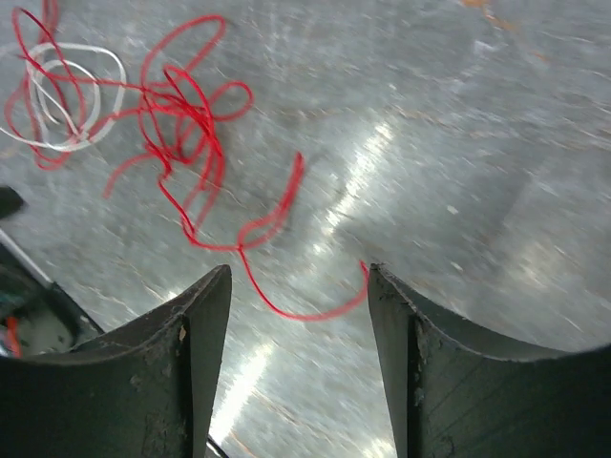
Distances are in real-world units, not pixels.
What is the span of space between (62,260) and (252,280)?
0.185m

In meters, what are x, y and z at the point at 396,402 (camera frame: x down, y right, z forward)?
(0.049, 0.026, 0.105)

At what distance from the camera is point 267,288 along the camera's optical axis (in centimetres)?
21.7

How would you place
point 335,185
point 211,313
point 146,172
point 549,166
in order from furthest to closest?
point 146,172
point 335,185
point 549,166
point 211,313

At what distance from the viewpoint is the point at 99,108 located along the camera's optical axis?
10.10 inches

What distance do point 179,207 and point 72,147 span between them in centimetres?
11.2

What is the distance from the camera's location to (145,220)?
253 millimetres

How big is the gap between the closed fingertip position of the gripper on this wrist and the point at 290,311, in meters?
0.069

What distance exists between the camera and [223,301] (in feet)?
0.433

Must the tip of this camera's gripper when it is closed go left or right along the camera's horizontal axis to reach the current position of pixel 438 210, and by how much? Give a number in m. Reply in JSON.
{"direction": "right", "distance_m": 0.064}

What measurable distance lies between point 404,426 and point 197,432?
0.055 m

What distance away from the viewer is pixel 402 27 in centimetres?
16.5

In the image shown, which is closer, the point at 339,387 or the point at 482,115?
the point at 482,115

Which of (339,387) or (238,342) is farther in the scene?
(238,342)

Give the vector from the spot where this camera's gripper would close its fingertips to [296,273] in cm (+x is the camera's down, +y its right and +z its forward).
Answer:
(0.6, -0.2, 5.8)

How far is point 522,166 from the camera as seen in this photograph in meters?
0.153

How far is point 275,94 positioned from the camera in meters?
0.197

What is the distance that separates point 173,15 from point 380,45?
0.129 meters

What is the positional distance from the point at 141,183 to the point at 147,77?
0.068 meters

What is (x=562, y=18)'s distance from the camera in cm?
14.0

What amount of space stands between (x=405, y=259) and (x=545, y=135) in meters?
0.078

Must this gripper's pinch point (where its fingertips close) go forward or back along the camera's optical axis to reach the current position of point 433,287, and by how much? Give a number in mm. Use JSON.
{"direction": "forward", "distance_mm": 26}

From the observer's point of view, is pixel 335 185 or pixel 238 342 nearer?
pixel 335 185

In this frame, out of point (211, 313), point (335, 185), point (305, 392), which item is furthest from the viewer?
point (305, 392)

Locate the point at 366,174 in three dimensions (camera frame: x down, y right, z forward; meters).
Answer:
(-0.027, 0.030, 0.182)

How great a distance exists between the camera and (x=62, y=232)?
295 mm

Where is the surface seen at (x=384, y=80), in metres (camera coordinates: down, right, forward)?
(-0.069, 0.037, 0.172)
